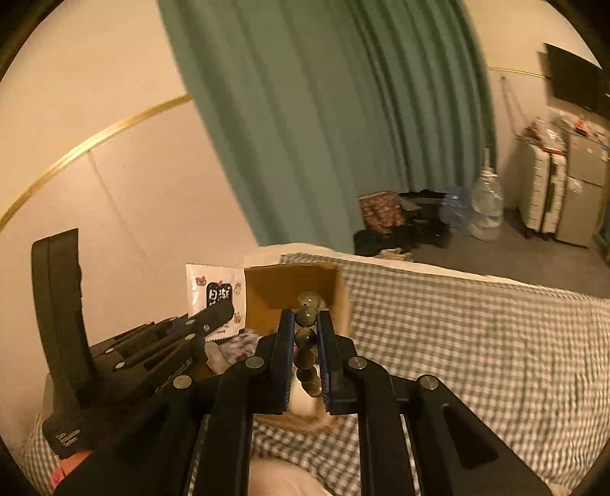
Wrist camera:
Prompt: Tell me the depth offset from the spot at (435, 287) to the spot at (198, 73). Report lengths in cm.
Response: Roughly 9.9 cm.

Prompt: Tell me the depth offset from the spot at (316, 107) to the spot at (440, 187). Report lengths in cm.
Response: Roughly 78.8 cm.

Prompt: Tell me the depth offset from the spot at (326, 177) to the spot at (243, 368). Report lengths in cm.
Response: Roughly -99.0 cm.

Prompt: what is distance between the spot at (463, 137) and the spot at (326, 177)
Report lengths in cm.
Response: Roughly 125.4 cm.

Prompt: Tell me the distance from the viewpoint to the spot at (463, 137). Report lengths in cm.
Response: Roughly 131.5 cm.

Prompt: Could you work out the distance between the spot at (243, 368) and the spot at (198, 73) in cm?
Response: Roughly 85.9 cm.

